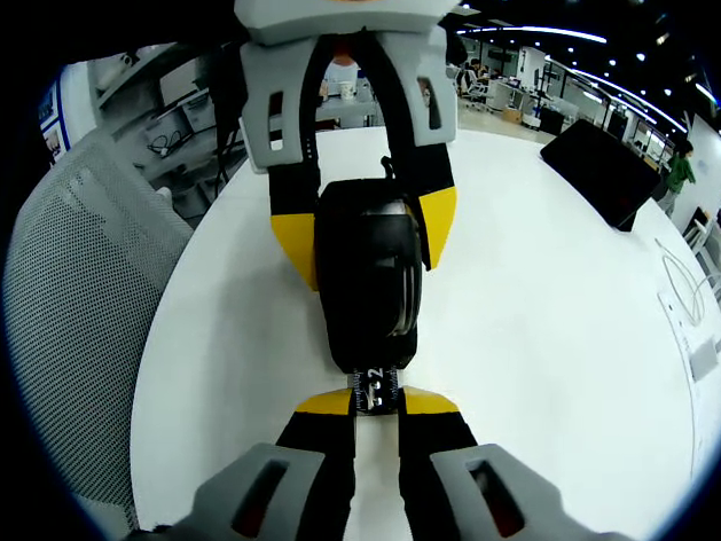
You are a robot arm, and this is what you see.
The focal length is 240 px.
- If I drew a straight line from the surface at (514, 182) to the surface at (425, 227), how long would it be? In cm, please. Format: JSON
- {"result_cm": 25.4}
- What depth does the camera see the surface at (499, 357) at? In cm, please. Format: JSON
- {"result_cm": 13.0}
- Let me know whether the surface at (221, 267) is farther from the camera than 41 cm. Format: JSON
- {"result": false}
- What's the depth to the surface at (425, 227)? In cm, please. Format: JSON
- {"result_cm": 11.8}
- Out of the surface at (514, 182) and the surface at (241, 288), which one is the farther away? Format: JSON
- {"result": "surface at (514, 182)"}
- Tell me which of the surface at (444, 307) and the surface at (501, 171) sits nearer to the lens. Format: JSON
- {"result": "surface at (444, 307)"}
